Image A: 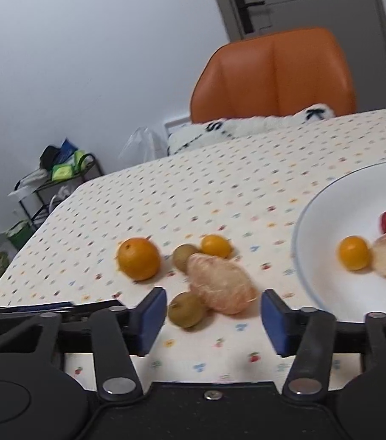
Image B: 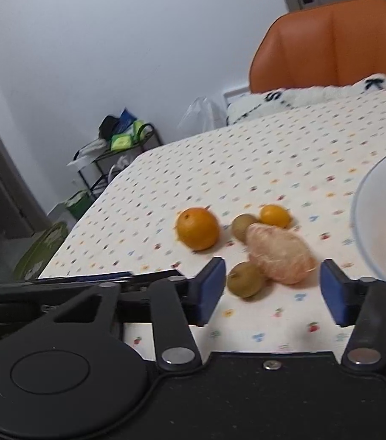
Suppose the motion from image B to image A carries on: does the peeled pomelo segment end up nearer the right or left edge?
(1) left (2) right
1
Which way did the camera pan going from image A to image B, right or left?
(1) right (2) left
2
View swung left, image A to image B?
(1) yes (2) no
1
